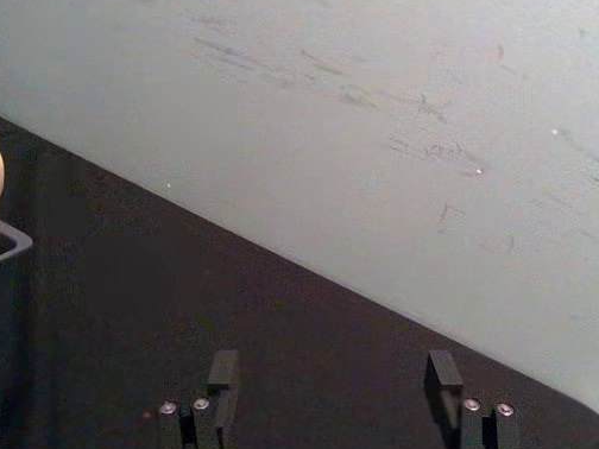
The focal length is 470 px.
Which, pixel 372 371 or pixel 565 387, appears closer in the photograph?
pixel 372 371

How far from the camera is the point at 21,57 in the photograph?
478 mm

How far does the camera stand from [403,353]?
1.270ft

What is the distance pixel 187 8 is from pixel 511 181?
0.313m

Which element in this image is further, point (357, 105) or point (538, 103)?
point (357, 105)

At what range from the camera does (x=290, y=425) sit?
30.2cm

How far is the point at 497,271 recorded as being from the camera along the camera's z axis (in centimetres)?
40.8

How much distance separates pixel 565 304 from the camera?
40.1cm

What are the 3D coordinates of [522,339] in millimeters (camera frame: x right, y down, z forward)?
(205, 106, 425)

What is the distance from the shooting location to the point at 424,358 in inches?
15.35

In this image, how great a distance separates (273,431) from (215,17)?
13.06 inches

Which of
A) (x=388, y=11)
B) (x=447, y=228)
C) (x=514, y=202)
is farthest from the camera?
(x=447, y=228)

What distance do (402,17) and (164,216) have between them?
0.269 metres

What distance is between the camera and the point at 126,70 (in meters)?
0.446

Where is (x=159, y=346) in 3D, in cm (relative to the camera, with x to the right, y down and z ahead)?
(-9.4, 8.2, 31.9)

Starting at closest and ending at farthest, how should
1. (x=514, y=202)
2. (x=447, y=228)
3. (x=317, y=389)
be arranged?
(x=317, y=389), (x=514, y=202), (x=447, y=228)

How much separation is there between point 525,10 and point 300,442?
0.336 m

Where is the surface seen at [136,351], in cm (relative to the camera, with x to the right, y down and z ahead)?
(-10.7, 8.3, 30.9)

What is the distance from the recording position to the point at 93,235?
0.386 m

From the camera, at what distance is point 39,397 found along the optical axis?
265mm

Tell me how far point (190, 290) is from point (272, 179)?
132 millimetres

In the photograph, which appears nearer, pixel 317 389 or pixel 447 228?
pixel 317 389

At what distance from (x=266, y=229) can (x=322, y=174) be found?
83 mm
